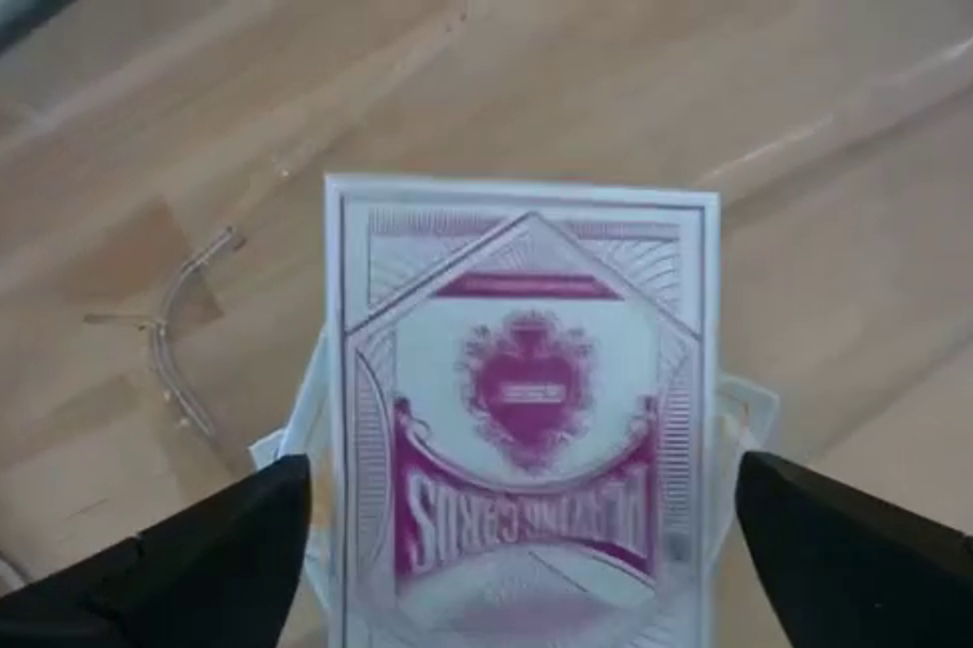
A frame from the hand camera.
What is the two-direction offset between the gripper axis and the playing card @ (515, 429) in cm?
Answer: 0.3cm left; 0.8cm up
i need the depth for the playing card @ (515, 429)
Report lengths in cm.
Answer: 10.9cm
